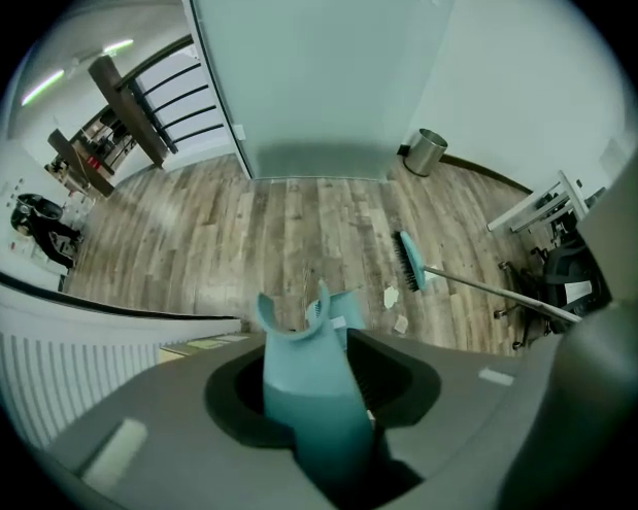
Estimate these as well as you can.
Question: What is the distance between the camera and the spot at (273, 258)?
Answer: 29.4 inches.

Question: How far into the scene is the spot at (267, 275), counting from the camera?
Answer: 28.2 inches.

Question: what depth is the spot at (189, 237) at
Answer: 30.9 inches.

Question: What's the spatial distance between the spot at (267, 275) and the spot at (335, 135)?
Answer: 30.4 inches.

